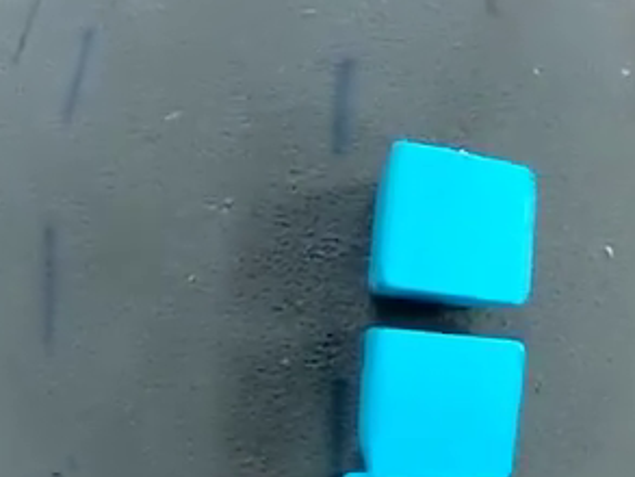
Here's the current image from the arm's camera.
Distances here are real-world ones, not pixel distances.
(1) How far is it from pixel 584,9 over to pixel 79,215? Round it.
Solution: About 18 cm
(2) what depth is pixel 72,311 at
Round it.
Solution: About 12 cm
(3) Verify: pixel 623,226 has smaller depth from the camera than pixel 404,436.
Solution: No
